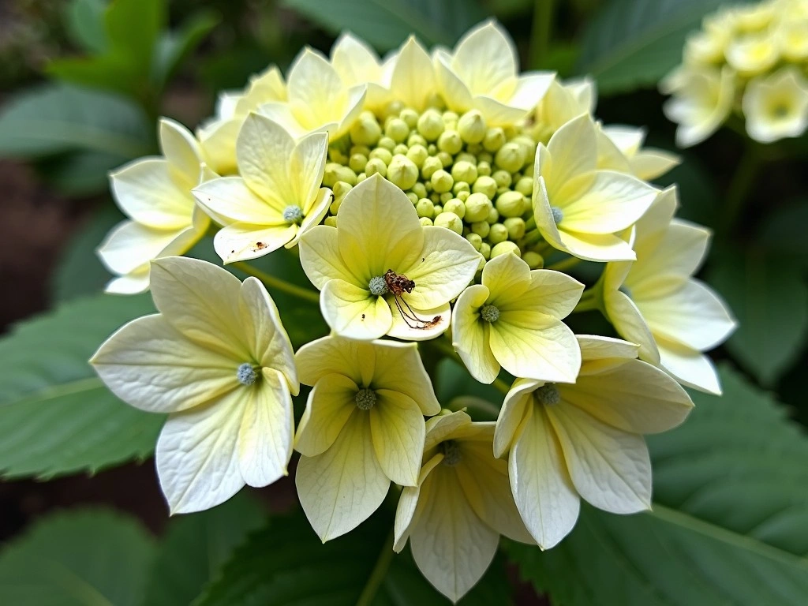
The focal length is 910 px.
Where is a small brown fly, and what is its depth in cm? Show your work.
Position in the image: (402, 304)
Opposite edges: (387, 270), (424, 329)
Span in the image = sqrt((424 - 387)**2 + (329 - 270)**2) = 70 px
Real span ~ 1.2 cm
Depth = focal length * real span / span in the image = 910 * 1.2 / 70 = 15.6 cm
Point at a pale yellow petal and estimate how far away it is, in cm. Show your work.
Position in the image: (342, 481)
Opposite edges: (321, 538), (366, 413)
Span in the image = sqrt((366 - 321)**2 + (538 - 413)**2) = 133 px
Real span ~ 2.2 cm
Depth = focal length * real span / span in the image = 910 * 2.2 / 133 = 15.1 cm
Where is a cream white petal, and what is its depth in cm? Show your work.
Position in the image: (542, 480)
Opposite edges: (529, 409), (553, 545)
Span in the image = sqrt((553 - 529)**2 + (545 - 409)**2) = 138 px
Real span ~ 2.4 cm
Depth = focal length * real span / span in the image = 910 * 2.4 / 138 = 15.8 cm
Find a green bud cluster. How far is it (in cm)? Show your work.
Position in the image: (446, 173)
Opposite edges: (344, 136), (532, 208)
Span in the image = sqrt((532 - 344)**2 + (208 - 136)**2) = 201 px
Real span ~ 3.8 cm
Depth = focal length * real span / span in the image = 910 * 3.8 / 201 = 17.2 cm
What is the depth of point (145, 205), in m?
0.186
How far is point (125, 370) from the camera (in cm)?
15.4
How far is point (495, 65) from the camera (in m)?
0.189
